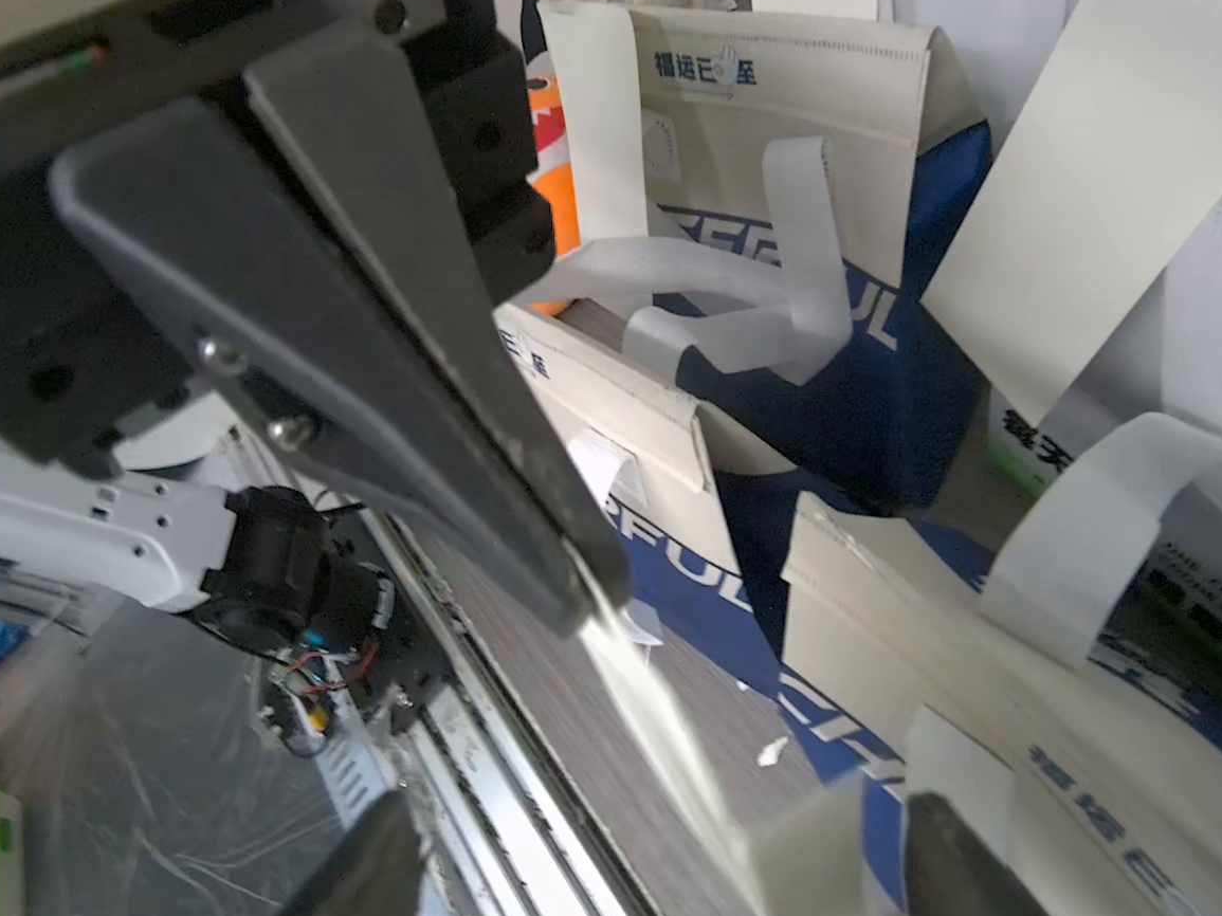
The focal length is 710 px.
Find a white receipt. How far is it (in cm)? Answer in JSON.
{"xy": [1208, 29], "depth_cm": 19.0}
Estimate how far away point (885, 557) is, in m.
0.170
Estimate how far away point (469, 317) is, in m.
0.095
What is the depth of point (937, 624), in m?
0.164
